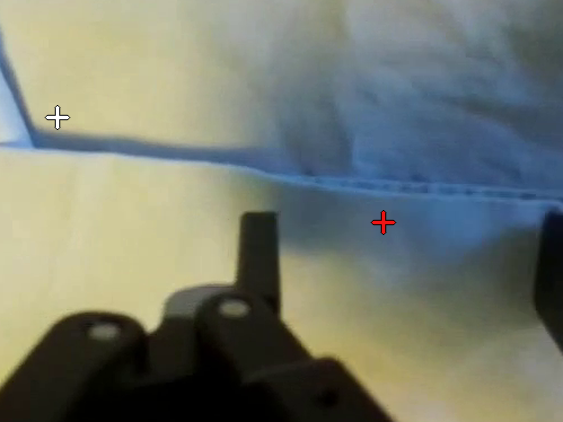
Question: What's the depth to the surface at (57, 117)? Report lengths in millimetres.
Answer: 206 millimetres

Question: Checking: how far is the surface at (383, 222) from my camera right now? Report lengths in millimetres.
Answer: 190 millimetres

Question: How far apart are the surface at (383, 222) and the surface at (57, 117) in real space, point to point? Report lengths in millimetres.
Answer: 86 millimetres

